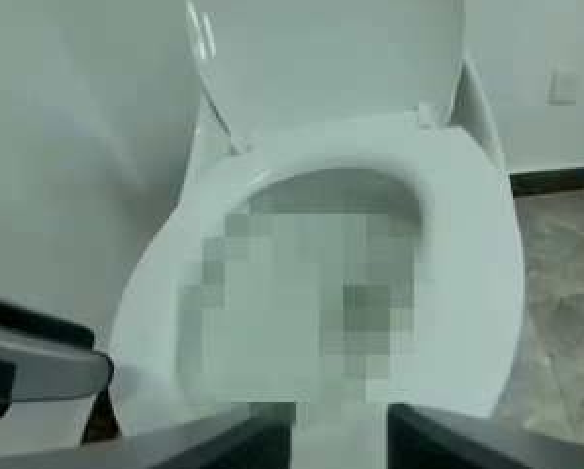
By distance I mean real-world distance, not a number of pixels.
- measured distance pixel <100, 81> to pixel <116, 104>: 3 inches
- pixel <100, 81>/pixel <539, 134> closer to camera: pixel <539, 134>
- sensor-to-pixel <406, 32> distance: 12 inches
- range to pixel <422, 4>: 11 inches
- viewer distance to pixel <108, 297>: 30 inches
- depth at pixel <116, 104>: 30 inches
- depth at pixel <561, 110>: 23 inches
